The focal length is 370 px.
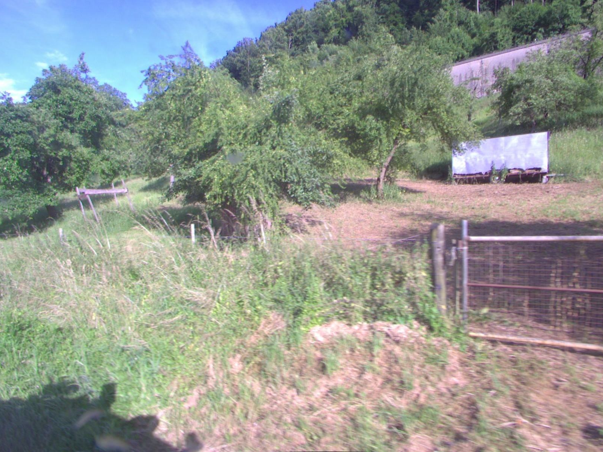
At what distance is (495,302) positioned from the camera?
551 cm

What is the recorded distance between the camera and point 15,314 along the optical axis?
6.41m

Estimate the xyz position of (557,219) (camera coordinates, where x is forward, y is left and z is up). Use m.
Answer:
(11.42, -8.25, 0.20)

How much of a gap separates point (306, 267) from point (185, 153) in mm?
6915

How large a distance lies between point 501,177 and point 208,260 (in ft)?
60.5

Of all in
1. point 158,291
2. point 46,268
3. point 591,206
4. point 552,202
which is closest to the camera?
point 158,291

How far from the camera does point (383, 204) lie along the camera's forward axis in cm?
1657

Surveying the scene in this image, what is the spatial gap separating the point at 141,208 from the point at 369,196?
1084 cm

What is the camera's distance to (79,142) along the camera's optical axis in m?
19.0

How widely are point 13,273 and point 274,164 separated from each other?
261 inches

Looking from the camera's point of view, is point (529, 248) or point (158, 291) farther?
point (529, 248)

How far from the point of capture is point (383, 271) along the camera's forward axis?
484 centimetres

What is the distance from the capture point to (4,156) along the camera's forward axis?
19026 millimetres

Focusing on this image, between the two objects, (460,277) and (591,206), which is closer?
(460,277)

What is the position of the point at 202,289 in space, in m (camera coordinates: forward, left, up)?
(5.40, 1.42, -0.88)

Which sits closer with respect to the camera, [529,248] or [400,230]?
[529,248]

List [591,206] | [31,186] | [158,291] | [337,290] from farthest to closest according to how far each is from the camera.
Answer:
[31,186], [591,206], [158,291], [337,290]

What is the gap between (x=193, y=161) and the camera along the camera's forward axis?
35.9ft

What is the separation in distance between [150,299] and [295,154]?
4967mm

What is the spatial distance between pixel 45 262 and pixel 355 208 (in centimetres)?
1130

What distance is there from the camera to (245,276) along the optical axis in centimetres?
555

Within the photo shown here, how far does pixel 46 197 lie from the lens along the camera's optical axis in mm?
19909

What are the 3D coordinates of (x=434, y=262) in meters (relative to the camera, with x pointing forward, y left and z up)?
(8.07, -2.98, -0.78)
